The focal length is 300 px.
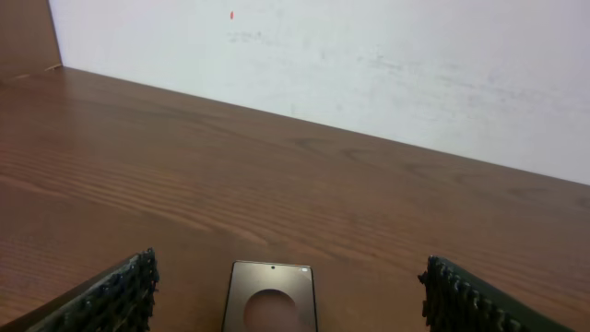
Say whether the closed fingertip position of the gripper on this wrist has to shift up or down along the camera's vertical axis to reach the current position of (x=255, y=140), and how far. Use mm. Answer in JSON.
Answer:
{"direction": "up", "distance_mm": 77}

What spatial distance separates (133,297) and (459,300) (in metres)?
0.09

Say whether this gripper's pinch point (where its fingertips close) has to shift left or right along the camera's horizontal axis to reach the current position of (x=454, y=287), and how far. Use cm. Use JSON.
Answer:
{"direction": "right", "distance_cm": 4.2}

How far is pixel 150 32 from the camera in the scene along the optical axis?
0.56m

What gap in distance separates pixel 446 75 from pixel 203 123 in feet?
1.48

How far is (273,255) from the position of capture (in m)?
0.31

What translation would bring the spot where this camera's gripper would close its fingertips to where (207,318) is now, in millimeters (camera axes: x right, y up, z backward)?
(-72, -90, -147)

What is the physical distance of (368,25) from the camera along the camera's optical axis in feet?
1.69

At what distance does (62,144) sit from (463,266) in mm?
530

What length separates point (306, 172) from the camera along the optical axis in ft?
1.48

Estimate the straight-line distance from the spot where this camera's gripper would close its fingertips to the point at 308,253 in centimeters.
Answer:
23.4

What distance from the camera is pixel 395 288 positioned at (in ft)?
1.00

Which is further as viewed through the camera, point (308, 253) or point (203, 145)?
point (203, 145)

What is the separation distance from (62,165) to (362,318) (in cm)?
38.3

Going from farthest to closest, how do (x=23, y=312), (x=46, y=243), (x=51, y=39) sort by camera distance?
(x=51, y=39)
(x=46, y=243)
(x=23, y=312)

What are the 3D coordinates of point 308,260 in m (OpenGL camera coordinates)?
(0.012, -0.098, -0.312)

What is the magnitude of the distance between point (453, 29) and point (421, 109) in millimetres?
147

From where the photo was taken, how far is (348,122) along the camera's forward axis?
607mm

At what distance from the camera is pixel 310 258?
31.5 centimetres

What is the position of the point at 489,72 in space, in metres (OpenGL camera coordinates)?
(0.352, 0.172, -0.542)

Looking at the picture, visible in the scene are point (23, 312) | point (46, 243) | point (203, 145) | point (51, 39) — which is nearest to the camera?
point (23, 312)

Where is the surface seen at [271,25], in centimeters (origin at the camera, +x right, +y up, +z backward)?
(-4.6, 25.0, -52.9)

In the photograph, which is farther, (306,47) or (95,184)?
(306,47)

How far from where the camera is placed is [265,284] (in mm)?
269

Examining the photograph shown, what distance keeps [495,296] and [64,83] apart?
70.4 cm

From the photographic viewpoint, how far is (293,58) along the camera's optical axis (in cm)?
55.5

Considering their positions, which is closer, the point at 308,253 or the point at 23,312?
the point at 23,312
